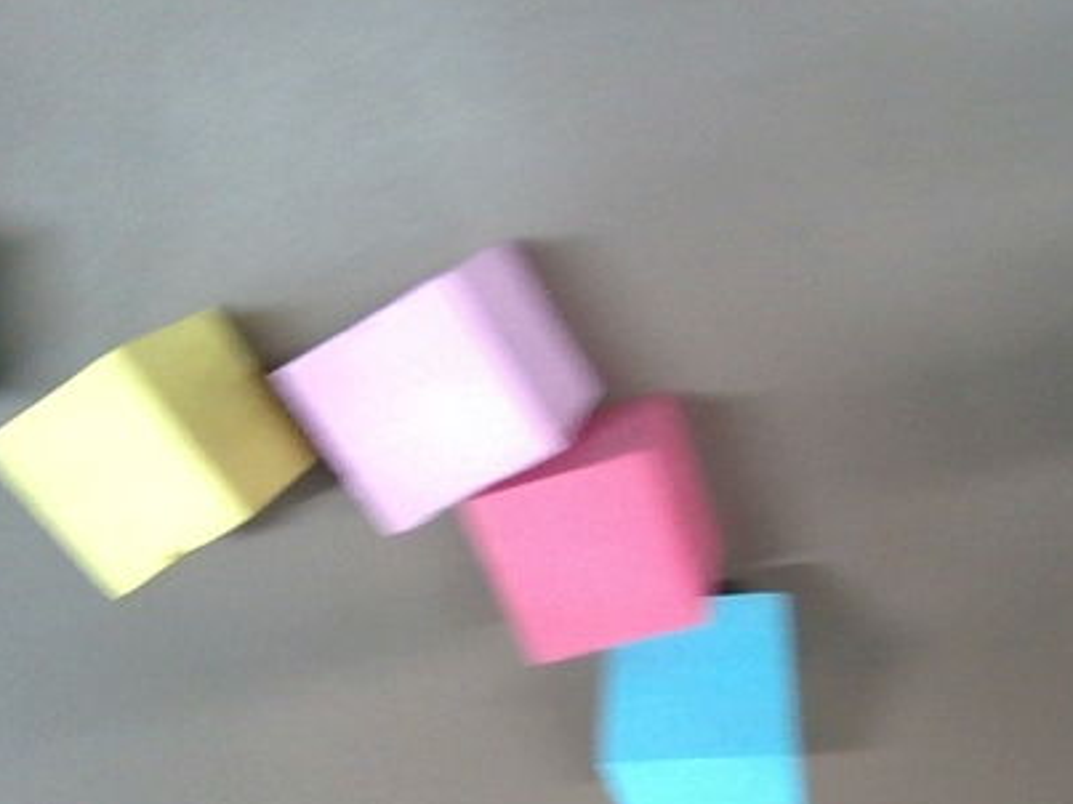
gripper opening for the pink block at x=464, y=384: 5.8 cm
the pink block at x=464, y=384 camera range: 30.0 cm
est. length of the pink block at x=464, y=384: 9.0 cm
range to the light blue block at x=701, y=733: 32.8 cm
